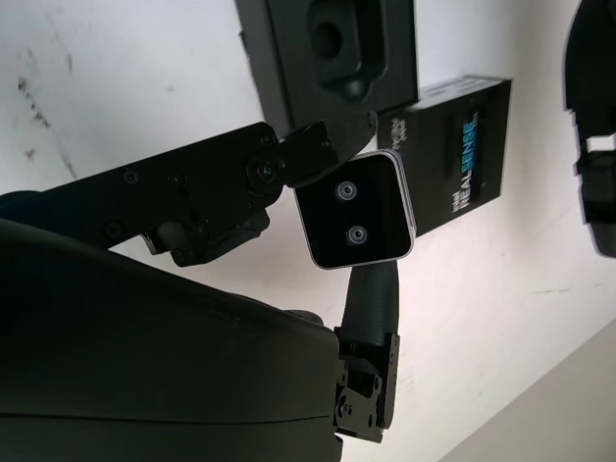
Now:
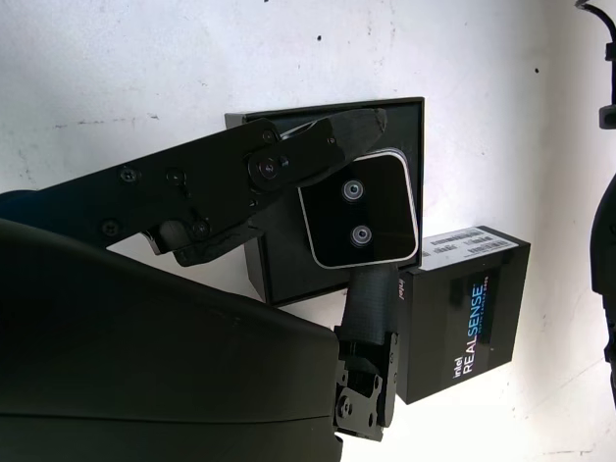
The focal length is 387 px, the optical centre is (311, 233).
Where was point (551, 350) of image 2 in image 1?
[532, 197]
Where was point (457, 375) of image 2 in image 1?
[455, 209]
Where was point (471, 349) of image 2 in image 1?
[466, 184]
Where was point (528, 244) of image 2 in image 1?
[509, 81]
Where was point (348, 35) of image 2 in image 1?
out of view
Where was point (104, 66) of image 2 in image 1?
out of view
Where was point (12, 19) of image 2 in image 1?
out of view
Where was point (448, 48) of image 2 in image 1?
out of view
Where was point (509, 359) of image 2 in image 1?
[498, 194]
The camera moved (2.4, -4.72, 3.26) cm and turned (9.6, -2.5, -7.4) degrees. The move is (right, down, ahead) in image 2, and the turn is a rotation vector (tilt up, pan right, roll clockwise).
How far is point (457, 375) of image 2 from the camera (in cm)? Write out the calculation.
Same point in image 1: (455, 209)
Lens distortion: small
With the camera's turn undone = (455, 209) rotated by (-9.6, 2.5, 7.4) degrees = (473, 294)
Parallax in y = 294 - 375 = -81 px
Pixels from centre = 294 - 233 = 61 px
Depth = (focal length * move down - pixels from centre * move ahead) / parallax = (387 * (-4.72) - 61 * 3.26) / (-81) = (-1826.64 - 198.86) / (-81) = -2025.5 / (-81) = 25.0 cm
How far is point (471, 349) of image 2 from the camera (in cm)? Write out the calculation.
Same point in image 1: (466, 184)
Lens distortion: small
With the camera's turn undone = (466, 184) rotated by (-9.6, 2.5, 7.4) degrees = (486, 270)
Parallax in y = 270 - 349 = -79 px
Pixels from centre = 270 - 233 = 37 px
Depth = (focal length * move down - pixels from centre * move ahead) / parallax = (387 * (-4.72) - 37 * 3.26) / (-79) = (-1826.64 - 120.62) / (-79) = -1947.26 / (-79) = 24.6 cm
